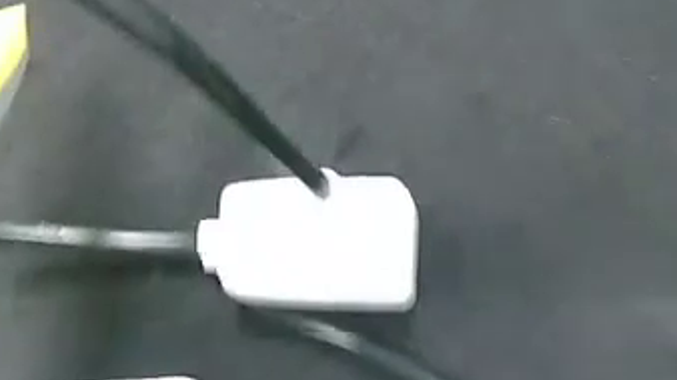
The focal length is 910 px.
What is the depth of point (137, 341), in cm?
25.6
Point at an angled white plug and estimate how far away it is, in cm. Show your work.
Pixel: (285, 247)
Endpoints: (197, 235), (417, 243)
Apparent size = sqrt((417 - 197)**2 + (243 - 235)**2) = 220 px
Physical size ~ 6.0 cm
Depth = focal length * physical size / apparent size = 910 * 6.0 / 220 = 24.8 cm
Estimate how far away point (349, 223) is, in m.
0.229
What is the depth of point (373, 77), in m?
0.255
